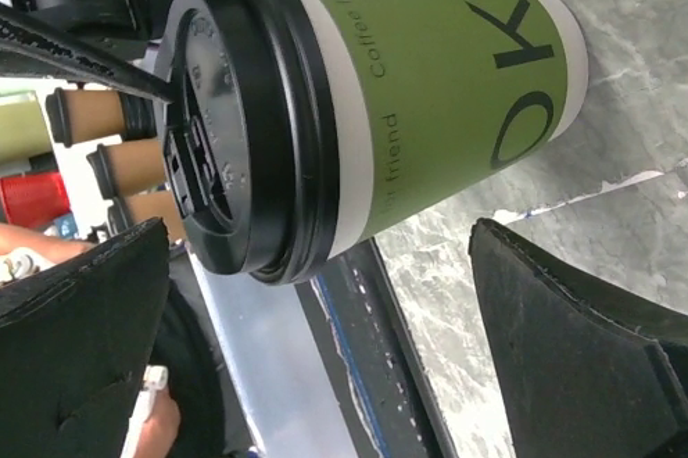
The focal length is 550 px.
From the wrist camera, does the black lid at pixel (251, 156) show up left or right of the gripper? left
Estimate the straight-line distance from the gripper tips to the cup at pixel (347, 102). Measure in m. 0.043m
